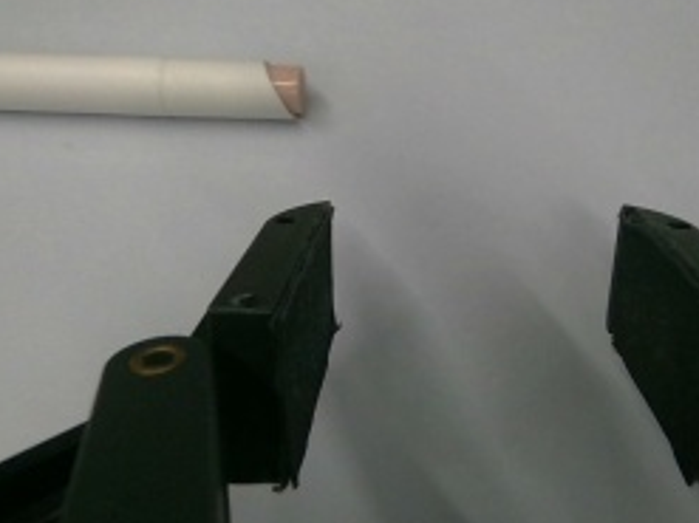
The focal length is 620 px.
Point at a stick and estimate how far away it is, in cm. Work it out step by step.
Location: (55, 83)
Edges: (59, 111), (61, 57)
Size in the image = sqrt((61 - 59)**2 + (111 - 57)**2) = 54 px
Real size ~ 1.1 cm
Depth = focal length * real size / size in the image = 620 * 1.1 / 54 = 12.6 cm
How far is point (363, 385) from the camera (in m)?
0.113
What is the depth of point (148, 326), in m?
0.117
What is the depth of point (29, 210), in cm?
12.6
